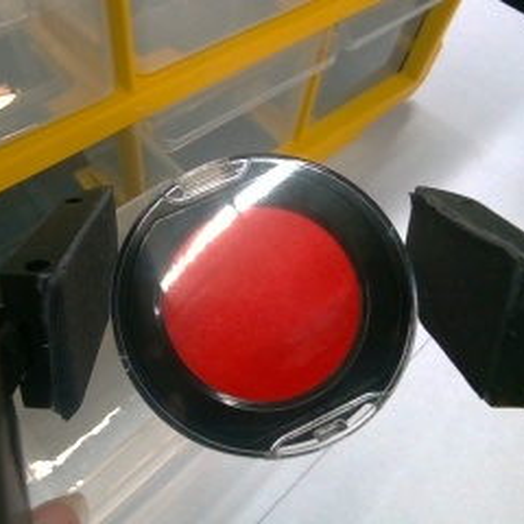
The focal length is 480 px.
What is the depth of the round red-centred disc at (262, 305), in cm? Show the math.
True size ≈ 3.6 cm
Edges: (192, 235), (331, 374)
Size in the image = √((331 - 192)² + (374 - 235)²) = 197 px
Distance = focal length · true size / size in the image = 480 · 3.6 / 197 = 8.8 cm
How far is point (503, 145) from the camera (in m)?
0.368
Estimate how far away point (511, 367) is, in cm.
8.1
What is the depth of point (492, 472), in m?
0.235
